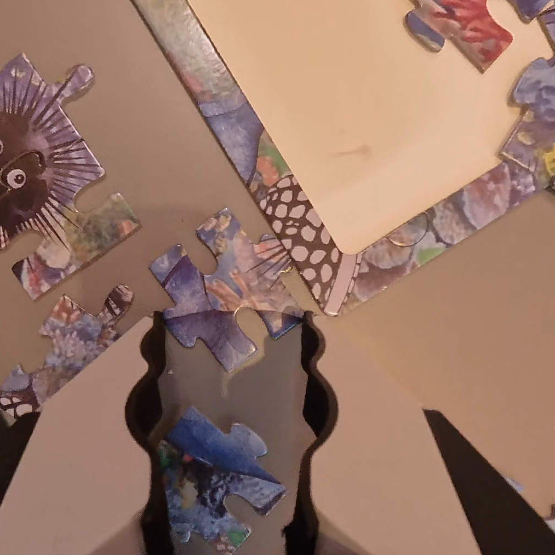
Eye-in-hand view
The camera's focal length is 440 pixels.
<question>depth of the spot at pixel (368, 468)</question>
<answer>0.076 m</answer>
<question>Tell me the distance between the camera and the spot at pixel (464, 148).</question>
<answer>0.168 m</answer>
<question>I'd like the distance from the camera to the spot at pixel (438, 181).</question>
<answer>0.166 m</answer>
